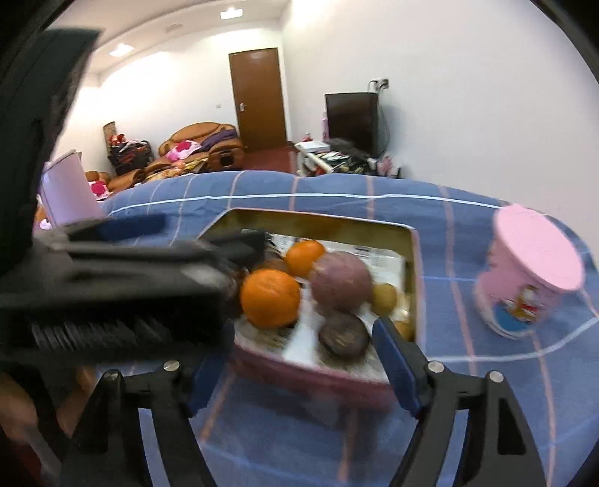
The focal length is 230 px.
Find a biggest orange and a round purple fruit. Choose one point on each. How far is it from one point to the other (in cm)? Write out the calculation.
Biggest orange: at (270, 298), depth ≈ 16.0 cm
Round purple fruit: at (341, 283), depth ≈ 15.8 cm
Difference in the image plane ≈ 5.0 cm
Depth difference = 16.0 − 15.8 = 0.2 cm
Distance = √(difference in the image plane² + depth difference²) = √(5.0² + 0.2²) = 5.0 cm
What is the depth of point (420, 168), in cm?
111.0
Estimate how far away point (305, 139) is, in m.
2.14
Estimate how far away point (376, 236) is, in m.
0.22
